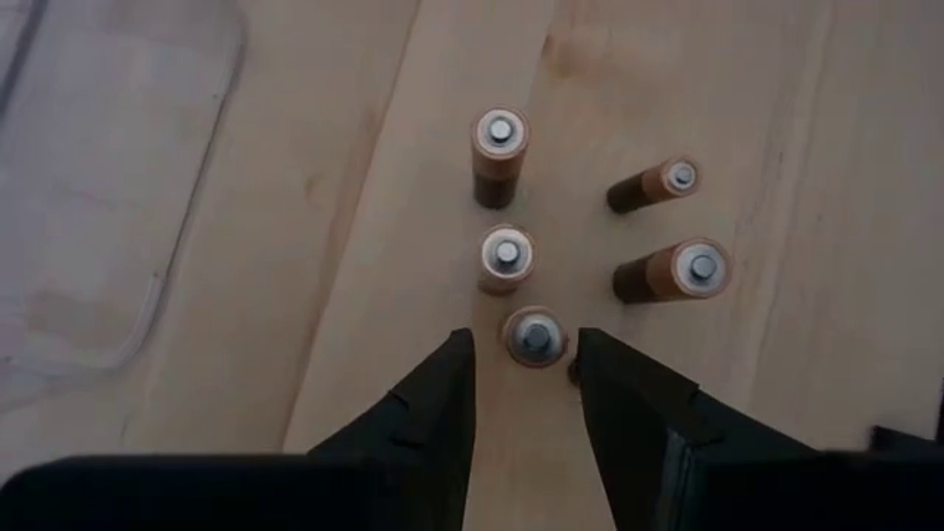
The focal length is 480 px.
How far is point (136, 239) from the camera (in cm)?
16.0
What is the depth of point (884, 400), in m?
0.15
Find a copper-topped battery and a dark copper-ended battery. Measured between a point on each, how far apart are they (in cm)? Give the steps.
Copper-topped battery: pixel (667, 182), depth ≈ 11.5 cm
Dark copper-ended battery: pixel (683, 272), depth ≈ 10.5 cm
Gap in the image plane ≈ 2.2 cm
Depth gap = 11.5 − 10.5 = 1.0 cm
Total distance = √(gap in the image plane² + depth gap²) = √(2.2² + 1.0²) = 2.4 cm
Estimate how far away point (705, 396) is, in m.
0.07
